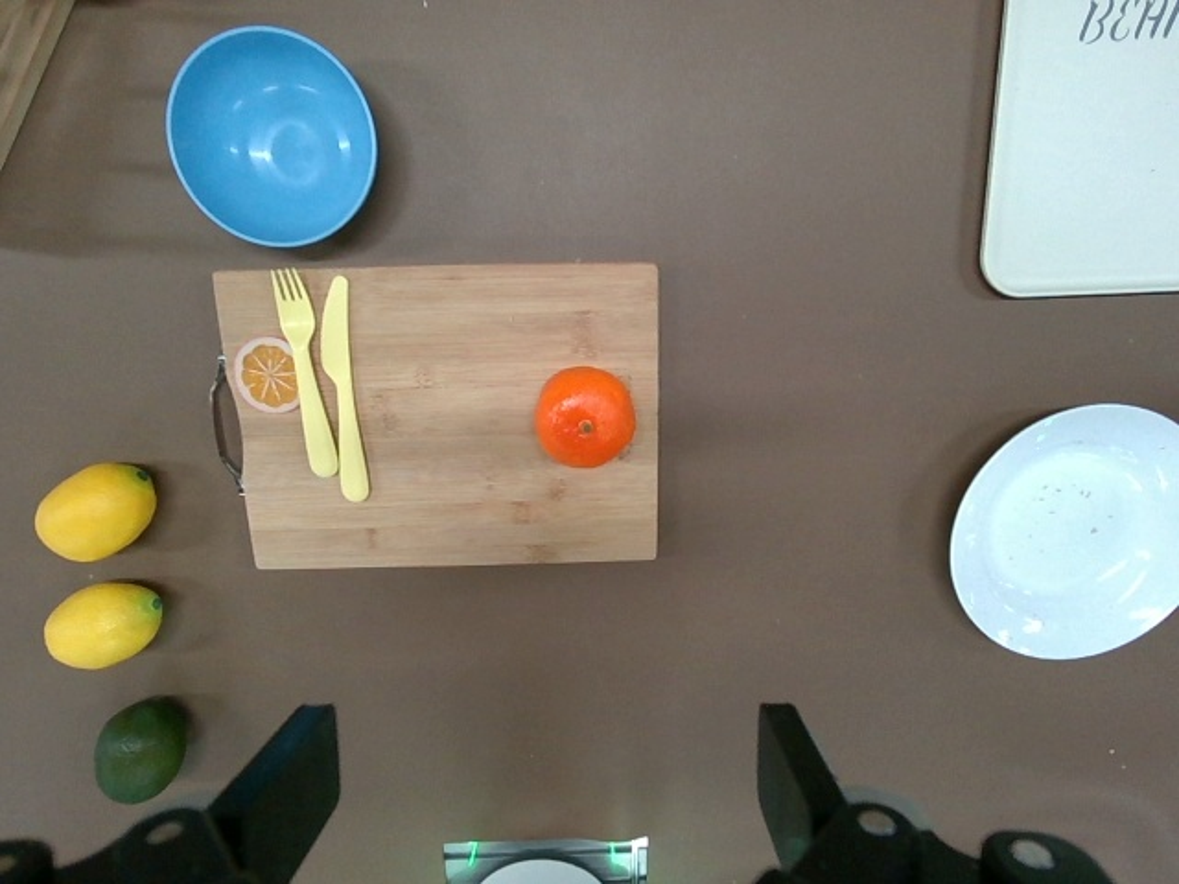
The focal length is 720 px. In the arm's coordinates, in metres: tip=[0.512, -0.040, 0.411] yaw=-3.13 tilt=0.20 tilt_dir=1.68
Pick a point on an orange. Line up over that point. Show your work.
Orange: at (583, 418)
Where the gripper would land: (569, 399)
Error right in the image: about 0.009 m
Error up in the image: about -0.014 m
Image right, in the arm's axes = (cos(yaw), sin(yaw)) = (cos(-3.13), sin(-3.13)) = (-1.000, -0.012)
Image up, in the arm's axes = (-sin(yaw), cos(yaw)) = (0.012, -1.000)
Move = error right * image right + error up * image up = 0.009 * (-1.000, -0.012) + (-0.014) * (0.012, -1.000) = (-0.009, 0.014) m
New position = tip + move = (0.512, -0.040) + (-0.009, 0.014) = (0.503, -0.026) m
Length of the move = sqrt((-0.009)^2 + 0.014^2) = 0.017 m
Lined up already (within 0.02 m)? 0.017 < 0.02, so yes
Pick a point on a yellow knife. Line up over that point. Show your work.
Yellow knife: at (334, 339)
Where the gripper would land: (569, 399)
Error right in the image: about -0.176 m
Error up in the image: about 0.039 m
Image right, in the arm's axes = (cos(yaw), sin(yaw)) = (cos(-3.13), sin(-3.13)) = (-1.000, -0.012)
Image up, in the arm's axes = (-sin(yaw), cos(yaw)) = (0.012, -1.000)
Move = error right * image right + error up * image up = -0.176 * (-1.000, -0.012) + 0.039 * (0.012, -1.000) = (0.176, -0.037) m
New position = tip + move = (0.512, -0.040) + (0.176, -0.037) = (0.688, -0.077) m
Length of the move = sqrt(0.176^2 + (-0.037)^2) = 0.180 m
Lined up already (within 0.02 m)? 0.180 >= 0.02, so no
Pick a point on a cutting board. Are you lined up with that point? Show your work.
Cutting board: at (455, 345)
Where the gripper would land: (569, 399)
Error right in the image: about -0.086 m
Error up in the image: about 0.032 m
Image right, in the arm's axes = (cos(yaw), sin(yaw)) = (cos(-3.13), sin(-3.13)) = (-1.000, -0.012)
Image up, in the arm's axes = (-sin(yaw), cos(yaw)) = (0.012, -1.000)
Move = error right * image right + error up * image up = -0.086 * (-1.000, -0.012) + 0.032 * (0.012, -1.000) = (0.086, -0.031) m
New position = tip + move = (0.512, -0.040) + (0.086, -0.031) = (0.598, -0.071) m
Length of the move = sqrt(0.086^2 + (-0.031)^2) = 0.091 m
Lined up (within 0.02 m)? 0.091 >= 0.02, so no
